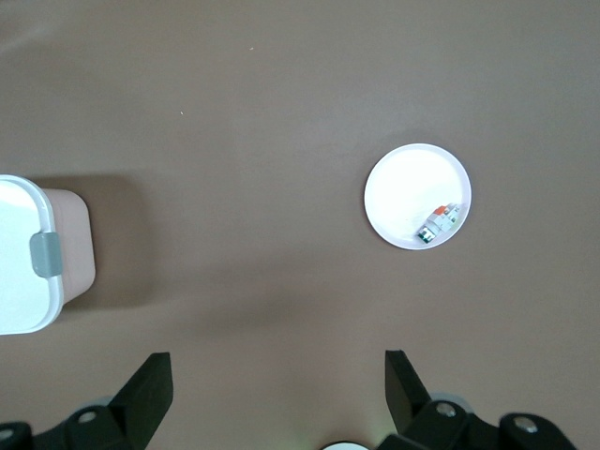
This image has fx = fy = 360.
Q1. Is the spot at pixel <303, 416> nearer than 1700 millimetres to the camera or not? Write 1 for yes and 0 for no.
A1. 1

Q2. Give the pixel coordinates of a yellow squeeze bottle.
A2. Yellow squeeze bottle not visible.

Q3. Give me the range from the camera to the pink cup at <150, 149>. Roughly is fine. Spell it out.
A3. No pink cup in view.

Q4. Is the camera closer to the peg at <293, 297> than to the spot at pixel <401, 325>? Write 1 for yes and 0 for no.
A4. No peg in this image.

